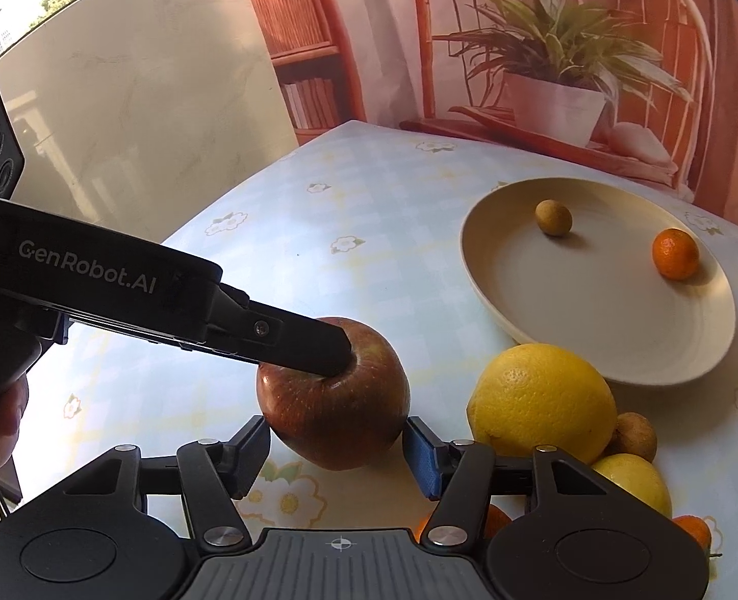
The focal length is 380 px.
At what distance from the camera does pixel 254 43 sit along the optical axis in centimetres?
73.5

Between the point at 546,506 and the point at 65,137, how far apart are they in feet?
3.629

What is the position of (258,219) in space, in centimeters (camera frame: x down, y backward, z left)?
(-8.0, -35.7, 10.6)

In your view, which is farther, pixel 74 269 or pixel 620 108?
pixel 620 108

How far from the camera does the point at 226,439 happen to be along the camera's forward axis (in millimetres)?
187

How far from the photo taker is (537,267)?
0.237 meters

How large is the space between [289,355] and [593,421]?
0.110 meters

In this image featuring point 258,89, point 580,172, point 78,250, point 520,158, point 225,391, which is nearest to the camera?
point 78,250

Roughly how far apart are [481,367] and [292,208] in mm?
246

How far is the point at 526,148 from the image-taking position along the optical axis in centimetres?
48.8

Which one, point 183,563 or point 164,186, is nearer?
point 183,563

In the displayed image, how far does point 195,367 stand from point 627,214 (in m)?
0.342

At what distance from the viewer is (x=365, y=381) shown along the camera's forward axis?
0.120m

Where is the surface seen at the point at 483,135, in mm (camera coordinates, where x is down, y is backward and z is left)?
(-252, -527, -177)

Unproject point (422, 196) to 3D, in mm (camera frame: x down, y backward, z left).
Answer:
(-93, -333, -49)

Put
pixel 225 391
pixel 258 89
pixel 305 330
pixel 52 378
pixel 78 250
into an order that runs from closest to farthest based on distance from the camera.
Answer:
pixel 78 250
pixel 305 330
pixel 225 391
pixel 52 378
pixel 258 89

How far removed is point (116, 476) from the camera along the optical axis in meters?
0.067

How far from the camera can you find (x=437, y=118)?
0.557 metres

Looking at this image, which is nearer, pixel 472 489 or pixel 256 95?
pixel 472 489

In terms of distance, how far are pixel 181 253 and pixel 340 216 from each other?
0.258 m

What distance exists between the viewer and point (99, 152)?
74.4cm

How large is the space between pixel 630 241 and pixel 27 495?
489 millimetres

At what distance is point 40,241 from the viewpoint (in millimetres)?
61
